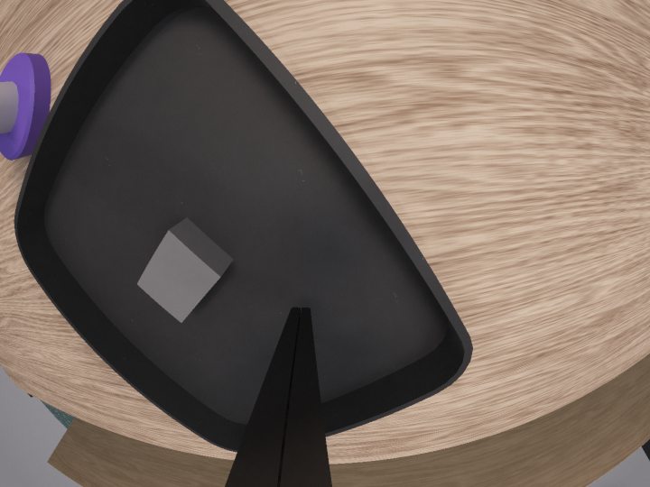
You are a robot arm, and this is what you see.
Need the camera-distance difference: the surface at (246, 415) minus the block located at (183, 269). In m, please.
0.085

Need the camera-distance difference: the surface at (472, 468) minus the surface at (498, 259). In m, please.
0.209

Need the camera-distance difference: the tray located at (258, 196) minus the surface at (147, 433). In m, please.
-0.135

